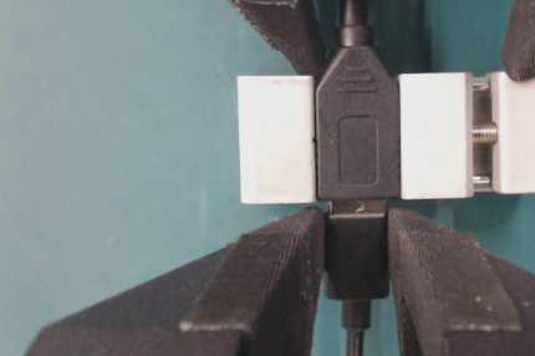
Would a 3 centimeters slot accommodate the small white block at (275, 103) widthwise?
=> yes
